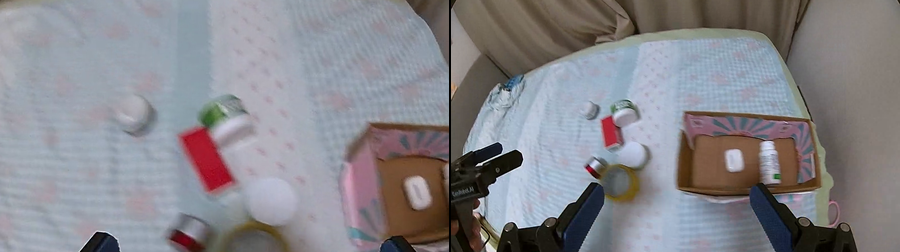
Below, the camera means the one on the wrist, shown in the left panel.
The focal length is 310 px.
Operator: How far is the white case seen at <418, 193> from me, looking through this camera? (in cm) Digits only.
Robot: 46.6
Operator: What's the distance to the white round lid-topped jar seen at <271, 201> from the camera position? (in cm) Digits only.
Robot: 42.3
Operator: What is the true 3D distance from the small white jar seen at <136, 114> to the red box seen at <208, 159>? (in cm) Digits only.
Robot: 13.6
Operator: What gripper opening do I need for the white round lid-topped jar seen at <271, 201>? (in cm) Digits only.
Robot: 7.4
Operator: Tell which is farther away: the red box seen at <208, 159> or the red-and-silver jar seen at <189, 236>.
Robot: red box
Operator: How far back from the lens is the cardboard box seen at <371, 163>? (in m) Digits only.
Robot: 0.401
